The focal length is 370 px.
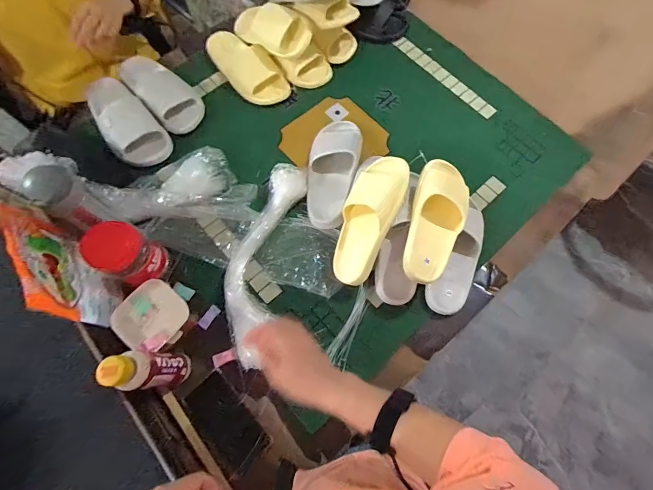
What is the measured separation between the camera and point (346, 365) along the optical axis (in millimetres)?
674

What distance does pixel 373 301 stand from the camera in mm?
702

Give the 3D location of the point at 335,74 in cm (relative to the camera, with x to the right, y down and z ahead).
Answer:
(2.8, -43.9, 94.7)

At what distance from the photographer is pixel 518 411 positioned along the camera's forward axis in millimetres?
1199

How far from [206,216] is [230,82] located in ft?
1.136

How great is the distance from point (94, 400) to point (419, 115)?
0.909m

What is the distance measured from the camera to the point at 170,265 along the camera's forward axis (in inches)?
30.38

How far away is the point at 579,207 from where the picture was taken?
743 mm

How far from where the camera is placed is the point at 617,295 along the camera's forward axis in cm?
134.2

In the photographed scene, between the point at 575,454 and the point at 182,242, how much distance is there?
138.3 centimetres

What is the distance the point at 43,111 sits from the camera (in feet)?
3.012

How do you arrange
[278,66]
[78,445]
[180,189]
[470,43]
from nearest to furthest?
[78,445] → [180,189] → [278,66] → [470,43]

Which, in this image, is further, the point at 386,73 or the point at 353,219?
the point at 386,73

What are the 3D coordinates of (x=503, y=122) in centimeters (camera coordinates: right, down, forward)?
(42.3, -29.1, 82.5)

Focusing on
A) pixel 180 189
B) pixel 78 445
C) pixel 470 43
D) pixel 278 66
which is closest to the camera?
pixel 78 445

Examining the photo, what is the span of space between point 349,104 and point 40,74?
863 mm

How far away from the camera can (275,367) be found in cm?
43.2

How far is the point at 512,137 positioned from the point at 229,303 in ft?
2.350

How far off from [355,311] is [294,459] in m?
0.268

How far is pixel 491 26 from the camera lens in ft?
3.195

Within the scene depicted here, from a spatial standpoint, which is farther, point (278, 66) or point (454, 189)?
point (278, 66)

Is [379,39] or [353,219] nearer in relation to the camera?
[353,219]

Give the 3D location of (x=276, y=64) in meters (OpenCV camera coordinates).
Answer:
(-0.112, -0.429, 0.888)
